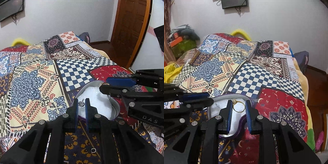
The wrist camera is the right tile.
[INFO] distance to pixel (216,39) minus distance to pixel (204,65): 20.1 centimeters
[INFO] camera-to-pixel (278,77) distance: 28.3 centimeters
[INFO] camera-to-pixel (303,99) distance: 19.8 centimeters
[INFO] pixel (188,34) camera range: 99.5 centimeters
